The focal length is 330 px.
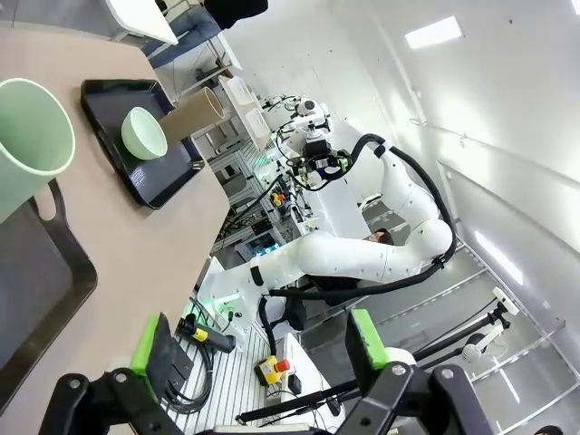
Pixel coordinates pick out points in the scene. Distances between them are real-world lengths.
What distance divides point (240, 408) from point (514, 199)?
10.854 ft

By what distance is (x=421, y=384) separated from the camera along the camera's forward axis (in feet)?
0.303

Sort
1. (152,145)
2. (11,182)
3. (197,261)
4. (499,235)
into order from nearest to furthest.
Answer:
(11,182) → (152,145) → (197,261) → (499,235)

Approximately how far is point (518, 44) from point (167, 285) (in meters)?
2.773

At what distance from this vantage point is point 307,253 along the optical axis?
2.836ft

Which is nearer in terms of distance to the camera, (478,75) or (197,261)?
(197,261)

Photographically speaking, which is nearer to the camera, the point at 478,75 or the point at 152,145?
the point at 152,145

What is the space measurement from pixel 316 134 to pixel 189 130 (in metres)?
0.334

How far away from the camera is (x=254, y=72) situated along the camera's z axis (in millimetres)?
4922

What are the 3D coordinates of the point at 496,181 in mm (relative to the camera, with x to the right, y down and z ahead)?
(2300, -463, 3020)

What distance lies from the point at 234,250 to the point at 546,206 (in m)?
3.056

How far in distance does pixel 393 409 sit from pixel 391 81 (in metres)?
4.924

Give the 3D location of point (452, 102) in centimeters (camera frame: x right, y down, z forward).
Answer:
(186.6, -133.9, 312.3)

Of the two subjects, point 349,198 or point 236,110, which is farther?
point 349,198

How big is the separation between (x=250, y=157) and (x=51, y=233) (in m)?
2.355

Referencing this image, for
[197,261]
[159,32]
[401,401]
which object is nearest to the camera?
[401,401]

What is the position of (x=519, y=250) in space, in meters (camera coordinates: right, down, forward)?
(2.666, 0.292, 3.034)

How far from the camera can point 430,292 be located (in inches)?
156.73

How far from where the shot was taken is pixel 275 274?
911 millimetres

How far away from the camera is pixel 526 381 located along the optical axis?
2573 mm

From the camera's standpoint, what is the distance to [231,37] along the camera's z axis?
4465 millimetres

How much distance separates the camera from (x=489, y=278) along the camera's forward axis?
368.7cm

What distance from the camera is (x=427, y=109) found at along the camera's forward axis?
3702mm
